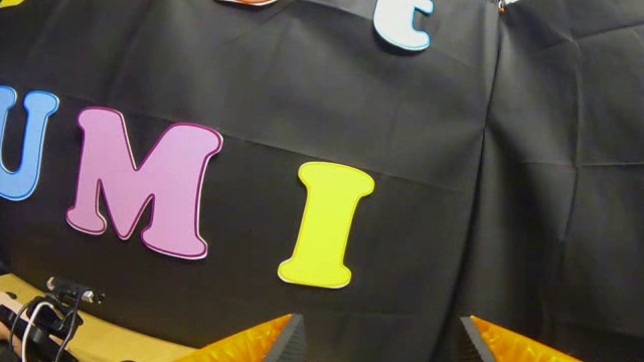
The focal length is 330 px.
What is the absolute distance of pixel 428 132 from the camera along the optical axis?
749 millimetres

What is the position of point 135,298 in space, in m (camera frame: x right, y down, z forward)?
(-0.467, 0.315, 0.639)

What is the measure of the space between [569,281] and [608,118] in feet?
1.312

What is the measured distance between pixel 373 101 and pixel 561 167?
18.35 inches

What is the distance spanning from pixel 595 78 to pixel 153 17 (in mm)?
1057

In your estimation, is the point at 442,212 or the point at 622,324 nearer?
the point at 622,324

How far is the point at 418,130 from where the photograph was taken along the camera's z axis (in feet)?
2.440

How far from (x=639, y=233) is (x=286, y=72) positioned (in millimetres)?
813

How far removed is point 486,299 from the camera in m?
0.664

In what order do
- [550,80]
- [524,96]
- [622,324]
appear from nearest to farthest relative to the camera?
[622,324], [550,80], [524,96]

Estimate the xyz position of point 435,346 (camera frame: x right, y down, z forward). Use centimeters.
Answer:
(29.1, 53.1, 75.1)

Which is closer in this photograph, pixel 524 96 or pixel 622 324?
pixel 622 324

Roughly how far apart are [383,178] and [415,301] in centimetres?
36.4

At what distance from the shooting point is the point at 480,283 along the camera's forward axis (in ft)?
2.250

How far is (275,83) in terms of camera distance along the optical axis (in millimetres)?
674

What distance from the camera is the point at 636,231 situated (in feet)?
1.183

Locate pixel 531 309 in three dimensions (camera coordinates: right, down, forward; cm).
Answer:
(44.1, 33.0, 54.3)

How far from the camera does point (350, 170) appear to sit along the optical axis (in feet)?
2.282

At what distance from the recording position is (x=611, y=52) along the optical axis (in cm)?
45.1

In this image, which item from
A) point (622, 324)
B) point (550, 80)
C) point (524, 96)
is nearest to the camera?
point (622, 324)

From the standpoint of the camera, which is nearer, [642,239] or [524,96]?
[642,239]

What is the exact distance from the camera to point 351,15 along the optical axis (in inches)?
28.01

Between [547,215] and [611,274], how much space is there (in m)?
0.214
